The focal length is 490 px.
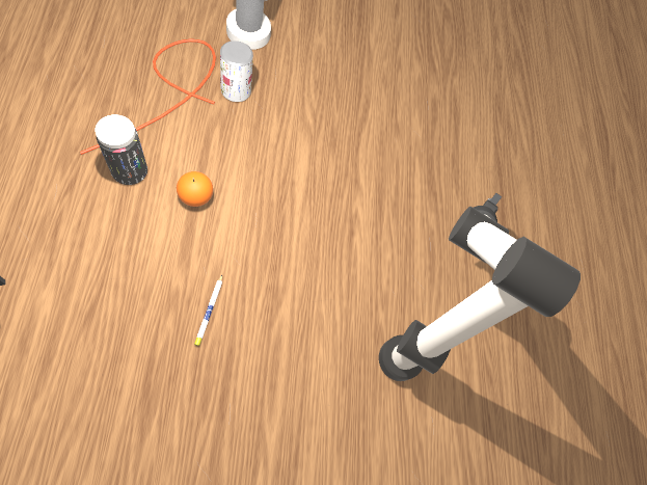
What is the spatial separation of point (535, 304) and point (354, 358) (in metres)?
0.473

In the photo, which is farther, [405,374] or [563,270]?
[405,374]

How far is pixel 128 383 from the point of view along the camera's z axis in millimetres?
857

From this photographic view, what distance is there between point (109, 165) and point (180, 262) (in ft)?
0.719

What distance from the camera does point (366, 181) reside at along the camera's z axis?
3.586 feet

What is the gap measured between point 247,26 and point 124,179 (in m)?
0.459

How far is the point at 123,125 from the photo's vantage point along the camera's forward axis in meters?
0.878

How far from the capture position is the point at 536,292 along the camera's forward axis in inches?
20.29

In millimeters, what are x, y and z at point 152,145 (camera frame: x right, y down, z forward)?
(-352, -199, 1034)

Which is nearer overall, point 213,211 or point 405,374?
point 405,374

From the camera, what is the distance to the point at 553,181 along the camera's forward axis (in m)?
1.189

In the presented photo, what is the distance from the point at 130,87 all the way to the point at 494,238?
84.1 cm

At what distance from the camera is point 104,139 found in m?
0.862

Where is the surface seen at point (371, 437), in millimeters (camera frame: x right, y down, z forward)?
(88, 357, 889)

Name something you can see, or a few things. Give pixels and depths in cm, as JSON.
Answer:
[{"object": "jar", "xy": [122, 149], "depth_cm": 87.9}, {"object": "pencil", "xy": [209, 312], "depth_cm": 91.6}, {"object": "can", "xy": [236, 71], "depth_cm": 101.5}]

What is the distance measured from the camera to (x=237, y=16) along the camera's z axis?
3.692 ft

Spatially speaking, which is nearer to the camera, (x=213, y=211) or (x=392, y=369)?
(x=392, y=369)

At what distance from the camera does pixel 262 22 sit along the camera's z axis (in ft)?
3.790
